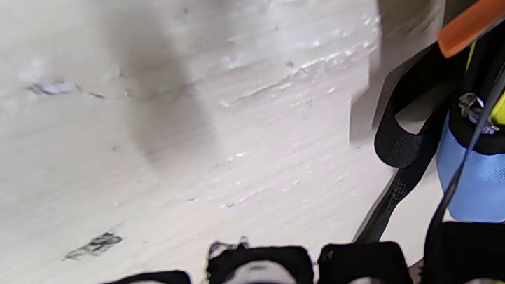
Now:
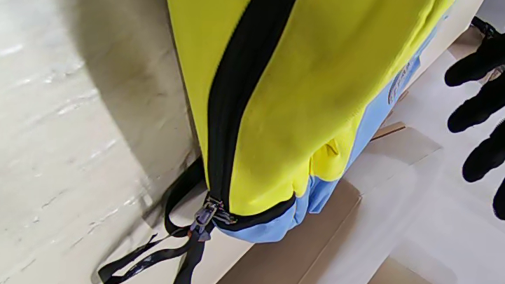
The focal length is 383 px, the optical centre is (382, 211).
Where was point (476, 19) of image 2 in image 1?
out of view
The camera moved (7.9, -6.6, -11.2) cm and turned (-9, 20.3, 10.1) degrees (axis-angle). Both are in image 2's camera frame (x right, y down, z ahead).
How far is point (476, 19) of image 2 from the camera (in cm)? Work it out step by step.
In image 1: out of view, so can't triangulate
Depth ≈ 102.9 cm
